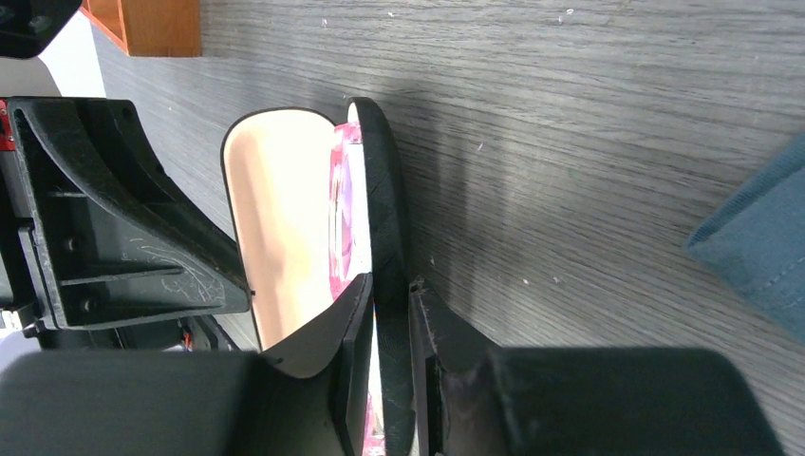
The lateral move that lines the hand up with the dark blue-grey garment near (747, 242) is 8.1 cm right.
